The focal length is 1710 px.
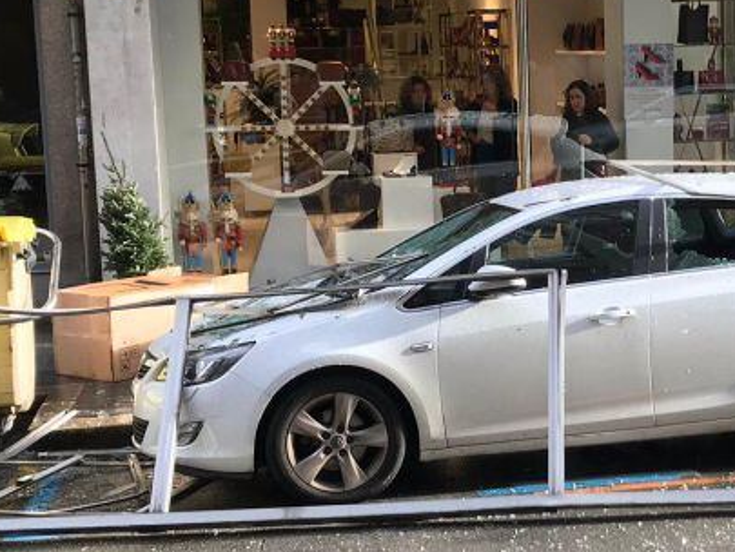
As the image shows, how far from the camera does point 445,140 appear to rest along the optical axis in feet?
49.0

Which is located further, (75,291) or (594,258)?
(75,291)

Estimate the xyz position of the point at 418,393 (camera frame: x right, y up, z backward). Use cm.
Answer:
(24, -56, -820)

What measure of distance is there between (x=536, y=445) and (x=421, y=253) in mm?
1219

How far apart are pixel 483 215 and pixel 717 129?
6642 mm

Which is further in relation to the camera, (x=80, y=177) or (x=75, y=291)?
(x=80, y=177)

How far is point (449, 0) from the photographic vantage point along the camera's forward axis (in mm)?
14712

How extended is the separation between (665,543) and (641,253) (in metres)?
1.79

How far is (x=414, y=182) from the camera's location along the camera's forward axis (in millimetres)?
14884

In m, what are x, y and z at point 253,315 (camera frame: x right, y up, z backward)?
(-0.56, -0.19, -8.62)

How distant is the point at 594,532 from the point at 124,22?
25.4 ft

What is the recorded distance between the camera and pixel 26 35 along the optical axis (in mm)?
14670

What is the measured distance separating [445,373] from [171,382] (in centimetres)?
129

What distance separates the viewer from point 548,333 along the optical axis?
26.8ft

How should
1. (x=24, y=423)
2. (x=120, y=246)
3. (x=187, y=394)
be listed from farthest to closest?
(x=120, y=246)
(x=24, y=423)
(x=187, y=394)

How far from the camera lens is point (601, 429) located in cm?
847

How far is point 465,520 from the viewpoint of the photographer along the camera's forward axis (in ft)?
25.9

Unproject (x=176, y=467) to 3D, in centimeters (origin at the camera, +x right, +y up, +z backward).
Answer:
(-90, -91, -831)

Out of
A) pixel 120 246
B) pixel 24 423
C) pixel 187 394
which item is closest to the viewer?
pixel 187 394

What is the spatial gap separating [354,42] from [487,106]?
127cm

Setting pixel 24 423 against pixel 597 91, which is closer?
pixel 24 423

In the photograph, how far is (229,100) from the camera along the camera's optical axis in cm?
1468

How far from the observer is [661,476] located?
8.66m
